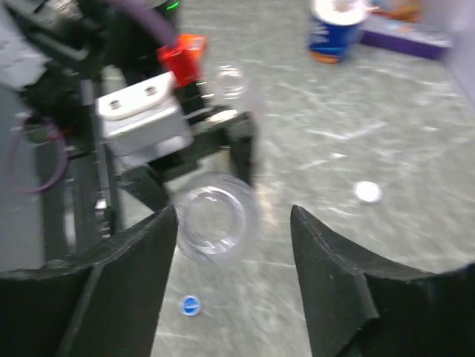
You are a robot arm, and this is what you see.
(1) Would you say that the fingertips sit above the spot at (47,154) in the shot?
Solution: No.
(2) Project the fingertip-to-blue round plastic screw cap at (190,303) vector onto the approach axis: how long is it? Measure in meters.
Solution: 0.063 meters.
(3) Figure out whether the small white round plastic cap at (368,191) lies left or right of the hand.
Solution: Right.
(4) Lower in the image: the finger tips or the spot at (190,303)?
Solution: The spot at (190,303).
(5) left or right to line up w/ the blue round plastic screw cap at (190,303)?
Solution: Left.
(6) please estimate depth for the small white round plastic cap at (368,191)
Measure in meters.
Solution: 0.524 meters.
